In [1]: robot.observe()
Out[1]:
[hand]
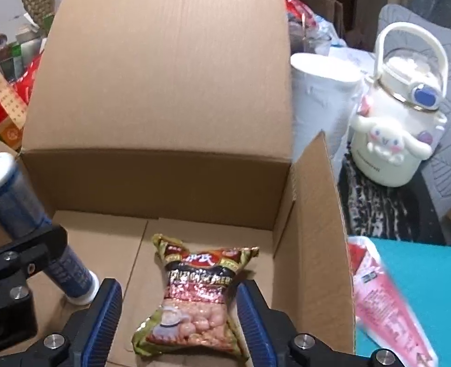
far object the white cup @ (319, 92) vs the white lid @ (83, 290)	The white cup
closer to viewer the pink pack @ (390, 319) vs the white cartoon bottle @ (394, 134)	The pink pack
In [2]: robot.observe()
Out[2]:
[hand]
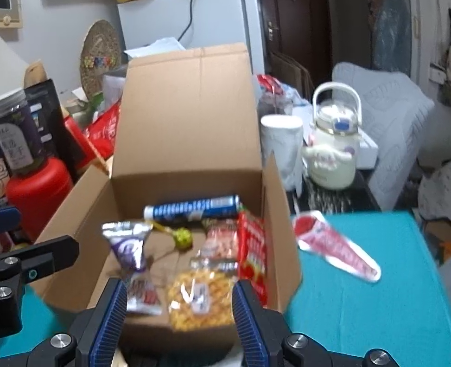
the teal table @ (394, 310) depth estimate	28.5 centimeters
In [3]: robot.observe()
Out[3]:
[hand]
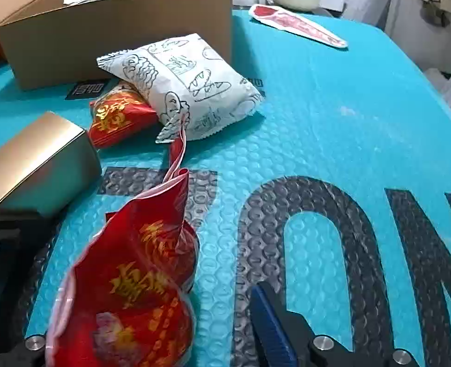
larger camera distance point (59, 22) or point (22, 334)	Point (59, 22)
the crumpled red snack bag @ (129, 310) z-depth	7.5 centimeters
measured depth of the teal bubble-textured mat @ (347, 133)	20.7 centimeters
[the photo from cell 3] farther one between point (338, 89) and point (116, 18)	Point (338, 89)
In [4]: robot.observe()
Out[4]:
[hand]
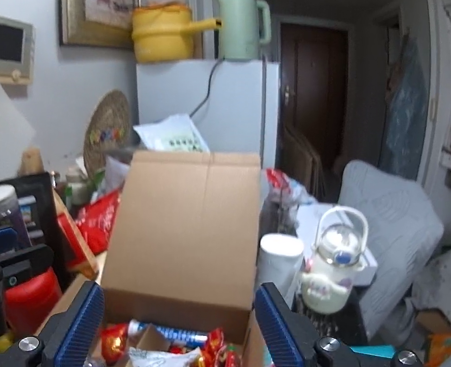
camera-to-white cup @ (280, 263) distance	45.6 centimeters
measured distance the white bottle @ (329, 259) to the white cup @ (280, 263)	8.7 centimeters
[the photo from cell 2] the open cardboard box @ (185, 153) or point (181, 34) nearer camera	The open cardboard box @ (185, 153)
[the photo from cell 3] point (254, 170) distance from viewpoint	17.5 centimeters
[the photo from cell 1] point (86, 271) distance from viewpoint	19.7 centimeters
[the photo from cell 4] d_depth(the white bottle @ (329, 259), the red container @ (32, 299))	16.7 centimeters
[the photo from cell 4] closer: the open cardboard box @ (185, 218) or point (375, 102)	The open cardboard box @ (185, 218)
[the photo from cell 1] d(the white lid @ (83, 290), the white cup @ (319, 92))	27.7 centimeters
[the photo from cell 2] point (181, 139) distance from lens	42.8 centimeters
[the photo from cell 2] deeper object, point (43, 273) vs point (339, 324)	Point (339, 324)
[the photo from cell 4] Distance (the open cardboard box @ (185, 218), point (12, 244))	29.3 centimeters
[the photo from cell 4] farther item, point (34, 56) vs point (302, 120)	Point (302, 120)
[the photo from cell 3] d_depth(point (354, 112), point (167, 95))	6.7 centimeters
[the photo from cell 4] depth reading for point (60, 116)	68.0 centimeters
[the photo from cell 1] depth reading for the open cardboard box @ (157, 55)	20.9 centimeters
